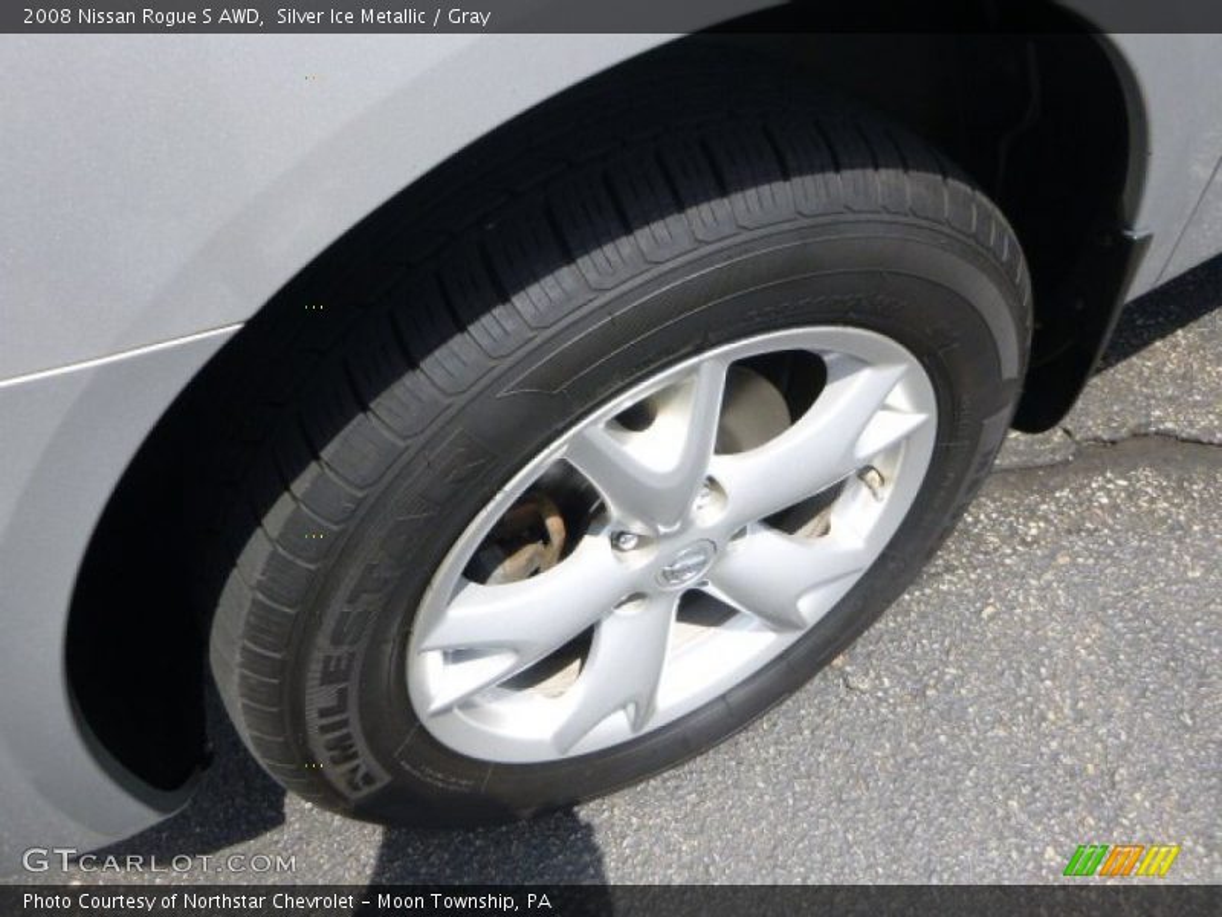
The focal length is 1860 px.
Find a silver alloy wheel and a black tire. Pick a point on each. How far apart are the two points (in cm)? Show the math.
Silver alloy wheel: pixel (674, 550), depth ≈ 135.7 cm
Black tire: pixel (559, 355), depth ≈ 118.0 cm
Gap across the image ≈ 15.5 cm
Depth gap = 135.7 - 118.0 = 17.7 cm
Distance = sqrt(gap across the image^2 + depth gap^2) = sqrt(15.5^2 + 17.7^2) = 23.5 cm
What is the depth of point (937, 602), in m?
1.66
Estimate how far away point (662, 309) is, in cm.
119.2
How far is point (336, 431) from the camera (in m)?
1.18
